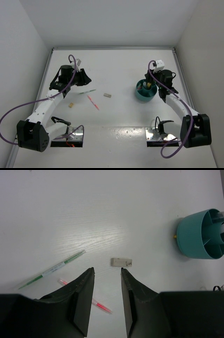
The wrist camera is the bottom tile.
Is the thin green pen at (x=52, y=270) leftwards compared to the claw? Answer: Yes
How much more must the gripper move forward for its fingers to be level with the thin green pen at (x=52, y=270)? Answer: 7.3 cm
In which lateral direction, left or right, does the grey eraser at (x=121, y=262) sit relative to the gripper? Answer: Right
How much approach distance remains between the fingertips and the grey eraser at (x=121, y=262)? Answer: 12.6 cm
